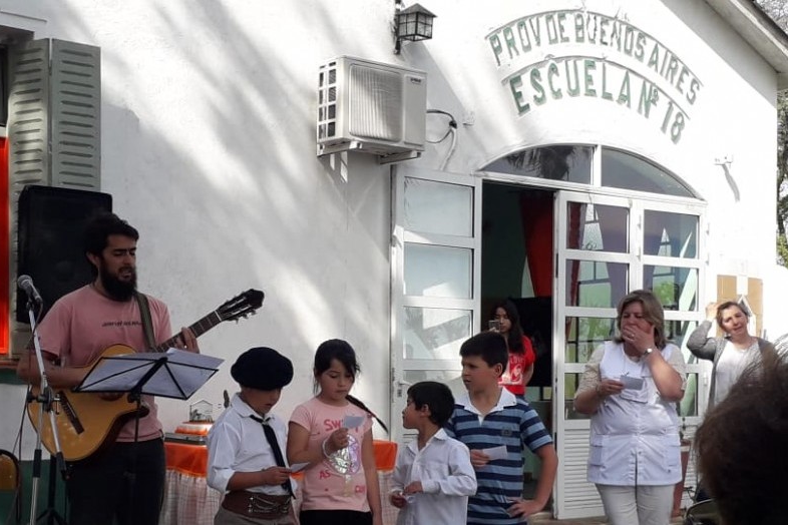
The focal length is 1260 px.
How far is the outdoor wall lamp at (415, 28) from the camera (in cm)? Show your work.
Endpoints: (401, 7), (400, 52)
Real span: about 31.5 cm
Apparent span = sqrt((401 - 400)^2 + (52 - 7)^2) = 45 px
Distance = focal length * real span / apparent span = 1260 * 31.5 / 45 = 882.0 cm
